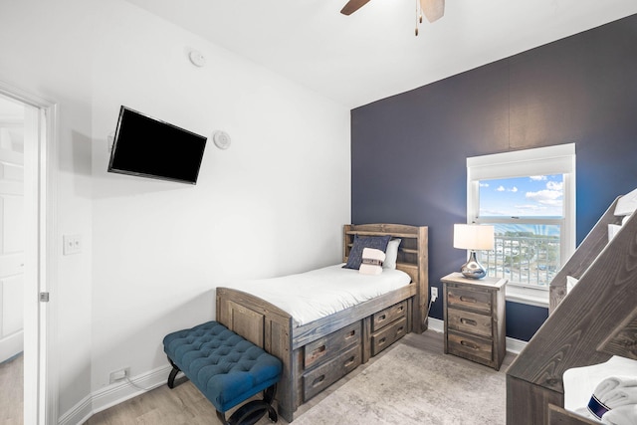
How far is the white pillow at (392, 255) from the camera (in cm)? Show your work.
Opposite edges: (395, 238), (388, 269)
Actual size ≈ 36.7 cm
Size in the image = √((395 - 388)² + (269 - 238)²) = 32 px
Focal length ≈ 280 px
Distance = focal length × actual size / size in the image = 280 × 36.7 / 32 = 321.1 cm
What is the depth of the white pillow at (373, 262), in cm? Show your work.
Opposite edges: (375, 248), (369, 274)
Actual size ≈ 28.6 cm
Size in the image = √((375 - 369)² + (274 - 248)²) = 27 px
Distance = focal length × actual size / size in the image = 280 × 28.6 / 27 = 296.6 cm
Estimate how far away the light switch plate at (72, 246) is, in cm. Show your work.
Opposite edges: (72, 234), (72, 254)
Actual size ≈ 12.8 cm
Size in the image = 254 - 234 = 20 px
Distance = focal length × actual size / size in the image = 280 × 12.8 / 20 = 179.2 cm
